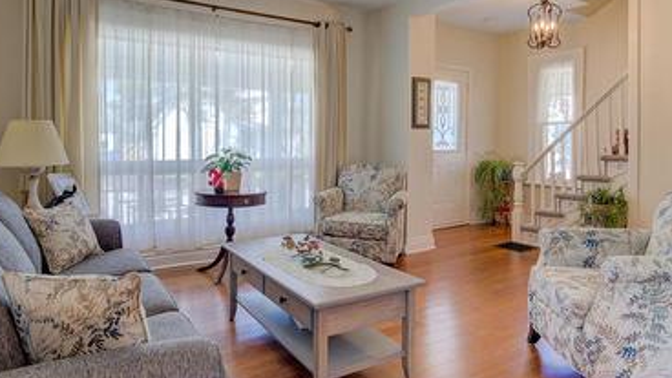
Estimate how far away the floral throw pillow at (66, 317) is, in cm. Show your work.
Opposite edges: (12, 317), (146, 317)
Real size ≈ 35.1 cm
Size in pixels = 146 − 12 = 134 px
Focal length ≈ 450 px
Depth = focal length × real size ÷ size in pixels = 450 × 35.1 ÷ 134 = 117.9 cm
